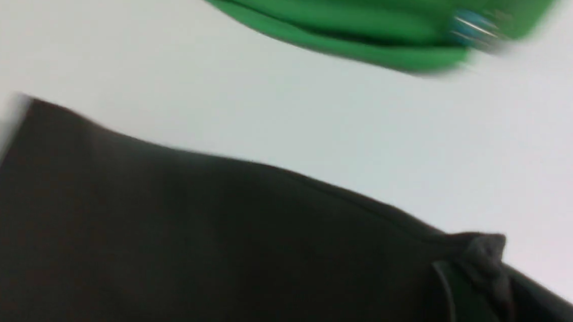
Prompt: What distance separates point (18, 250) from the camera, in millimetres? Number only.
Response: 270

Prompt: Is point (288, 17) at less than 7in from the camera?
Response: nope

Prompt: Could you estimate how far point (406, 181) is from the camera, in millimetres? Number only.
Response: 329

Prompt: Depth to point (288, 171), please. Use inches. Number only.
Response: 12.2

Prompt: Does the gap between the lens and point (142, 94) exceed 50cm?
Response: nope

